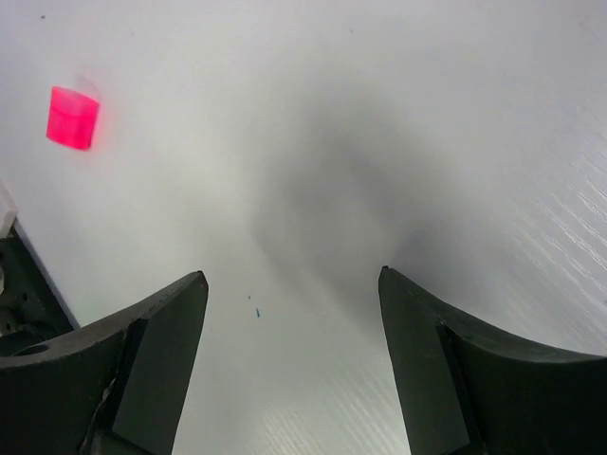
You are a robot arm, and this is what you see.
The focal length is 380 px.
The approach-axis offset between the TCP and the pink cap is 11.1cm.
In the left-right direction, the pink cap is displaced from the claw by 13.0cm left.
